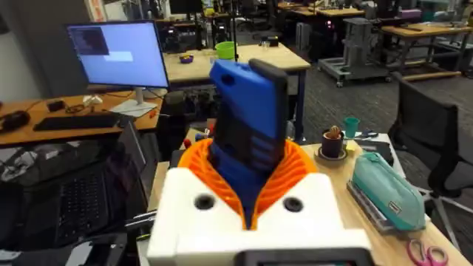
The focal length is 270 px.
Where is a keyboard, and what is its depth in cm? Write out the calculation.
Location: (94, 121)
Opposite edges: (36, 124), (118, 120)
Span in the image = √((118 − 36)² + (124 − 120)²) = 82 px
Physical span ≈ 43.9 cm
Distance = focal length × physical span ÷ span in the image = 270 × 43.9 ÷ 82 = 144.5 cm
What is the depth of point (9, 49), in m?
2.43
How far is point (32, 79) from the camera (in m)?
2.68
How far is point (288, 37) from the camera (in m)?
5.74
